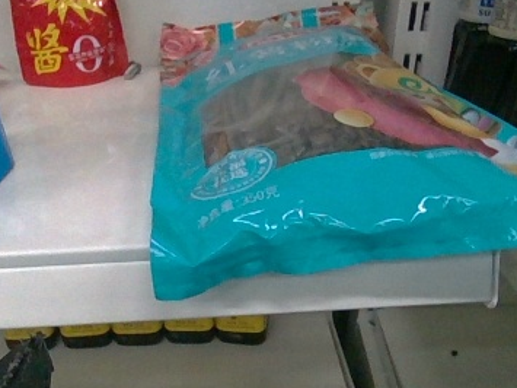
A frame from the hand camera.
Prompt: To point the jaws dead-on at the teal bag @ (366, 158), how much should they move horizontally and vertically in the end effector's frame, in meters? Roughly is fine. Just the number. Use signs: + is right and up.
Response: [0.05, -0.04]

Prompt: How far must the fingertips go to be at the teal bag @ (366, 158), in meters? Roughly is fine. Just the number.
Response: 0.18

